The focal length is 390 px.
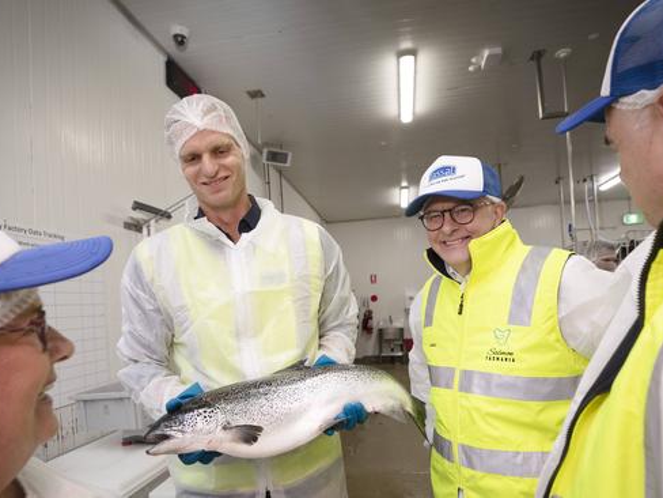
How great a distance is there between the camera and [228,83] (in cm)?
430

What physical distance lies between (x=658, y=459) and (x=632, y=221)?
10.8 m

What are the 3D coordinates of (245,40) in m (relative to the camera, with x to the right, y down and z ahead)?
(-0.81, -1.94, 3.60)

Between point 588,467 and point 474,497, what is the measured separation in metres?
0.91

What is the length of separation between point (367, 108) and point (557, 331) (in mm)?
4400

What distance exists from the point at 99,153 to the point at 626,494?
10.0 ft

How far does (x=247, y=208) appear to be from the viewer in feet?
5.47

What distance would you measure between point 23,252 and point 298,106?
4.70m

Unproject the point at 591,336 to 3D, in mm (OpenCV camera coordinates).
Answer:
(906, 305, 1337)

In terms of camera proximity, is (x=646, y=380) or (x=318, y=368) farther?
(x=318, y=368)

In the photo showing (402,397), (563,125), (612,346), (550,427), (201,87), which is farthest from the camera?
(201,87)

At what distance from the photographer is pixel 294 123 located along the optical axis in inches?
214

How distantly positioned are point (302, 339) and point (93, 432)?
1710mm

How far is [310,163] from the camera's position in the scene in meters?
7.16

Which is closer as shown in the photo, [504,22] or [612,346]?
[612,346]

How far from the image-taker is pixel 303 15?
335 cm

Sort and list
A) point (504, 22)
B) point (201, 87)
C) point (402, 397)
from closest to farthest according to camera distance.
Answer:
point (402, 397) < point (504, 22) < point (201, 87)

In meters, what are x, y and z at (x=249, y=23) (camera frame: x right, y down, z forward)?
(-0.72, -1.97, 3.38)

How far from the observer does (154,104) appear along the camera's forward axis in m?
3.38

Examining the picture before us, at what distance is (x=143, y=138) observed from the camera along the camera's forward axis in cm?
318

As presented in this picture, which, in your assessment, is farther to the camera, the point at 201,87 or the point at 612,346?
the point at 201,87

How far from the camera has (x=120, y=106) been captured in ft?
9.54

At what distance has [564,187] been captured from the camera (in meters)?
9.93
